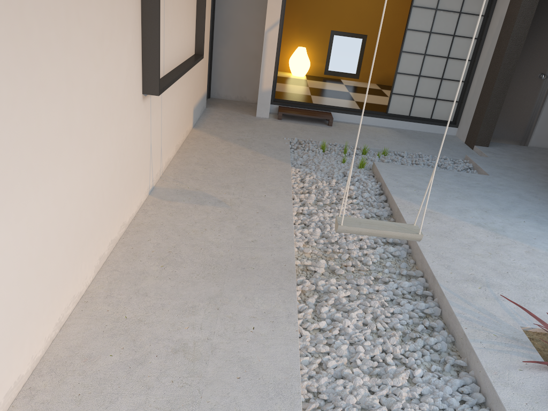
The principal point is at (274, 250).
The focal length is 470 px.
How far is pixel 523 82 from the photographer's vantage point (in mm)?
5852

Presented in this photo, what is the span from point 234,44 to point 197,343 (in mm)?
5290

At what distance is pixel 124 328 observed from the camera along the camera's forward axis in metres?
2.17

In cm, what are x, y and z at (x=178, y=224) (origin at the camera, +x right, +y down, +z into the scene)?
(-64, -17, 314)

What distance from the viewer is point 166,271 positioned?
2.63 m

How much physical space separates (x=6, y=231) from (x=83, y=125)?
0.75 m

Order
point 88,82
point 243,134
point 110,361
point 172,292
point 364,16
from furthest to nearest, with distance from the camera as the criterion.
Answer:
1. point 364,16
2. point 243,134
3. point 172,292
4. point 88,82
5. point 110,361

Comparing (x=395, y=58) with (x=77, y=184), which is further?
(x=395, y=58)

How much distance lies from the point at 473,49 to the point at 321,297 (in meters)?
4.92

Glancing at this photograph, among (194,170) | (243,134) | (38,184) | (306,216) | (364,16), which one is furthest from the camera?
(364,16)

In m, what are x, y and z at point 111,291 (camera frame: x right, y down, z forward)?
(-0.83, 0.21, 2.41)

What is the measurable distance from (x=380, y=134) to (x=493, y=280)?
3.55 meters

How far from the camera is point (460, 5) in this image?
578cm

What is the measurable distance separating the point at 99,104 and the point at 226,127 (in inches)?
127

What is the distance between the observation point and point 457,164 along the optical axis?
5148 mm

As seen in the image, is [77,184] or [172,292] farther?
[172,292]

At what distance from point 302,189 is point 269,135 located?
150 cm

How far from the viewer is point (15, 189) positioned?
159cm

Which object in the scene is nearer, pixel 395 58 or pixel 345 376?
pixel 345 376

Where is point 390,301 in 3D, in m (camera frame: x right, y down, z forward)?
(0.68, 0.30, 2.73)

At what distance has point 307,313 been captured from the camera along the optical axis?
2.48 metres

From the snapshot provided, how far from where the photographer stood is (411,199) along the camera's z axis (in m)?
3.92

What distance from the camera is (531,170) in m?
5.13
